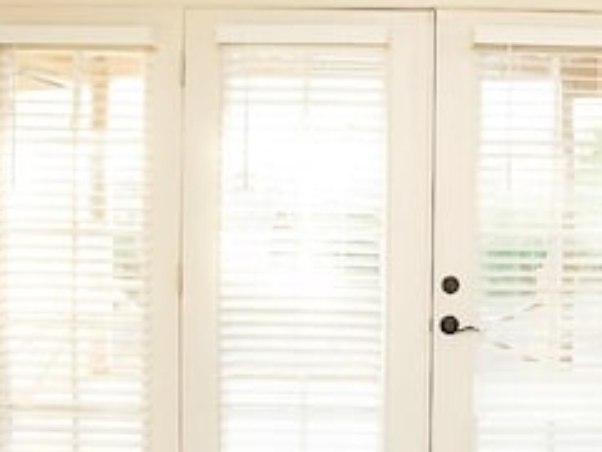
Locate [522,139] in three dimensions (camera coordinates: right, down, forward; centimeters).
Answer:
(81, -31, 258)

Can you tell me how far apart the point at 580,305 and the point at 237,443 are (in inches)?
53.1

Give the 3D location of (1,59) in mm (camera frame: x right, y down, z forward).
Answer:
(-1071, -622, 2868)

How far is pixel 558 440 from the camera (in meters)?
2.66

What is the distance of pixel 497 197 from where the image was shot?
8.58ft

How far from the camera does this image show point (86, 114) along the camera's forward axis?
9.24 feet

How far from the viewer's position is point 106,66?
9.17ft

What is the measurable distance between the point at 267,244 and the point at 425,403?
81 centimetres

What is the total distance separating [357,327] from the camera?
2.73m

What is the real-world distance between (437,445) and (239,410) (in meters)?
0.73

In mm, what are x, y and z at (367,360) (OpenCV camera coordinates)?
(258, 481, 2729)

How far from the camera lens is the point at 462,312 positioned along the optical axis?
8.78 feet

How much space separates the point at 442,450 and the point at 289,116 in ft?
4.38

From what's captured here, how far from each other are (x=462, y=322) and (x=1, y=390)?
5.59ft

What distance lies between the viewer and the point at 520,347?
2.65m

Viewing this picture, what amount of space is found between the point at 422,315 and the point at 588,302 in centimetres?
61

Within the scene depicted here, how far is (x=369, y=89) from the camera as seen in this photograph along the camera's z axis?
2652 mm

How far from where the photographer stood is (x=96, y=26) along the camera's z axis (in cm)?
278
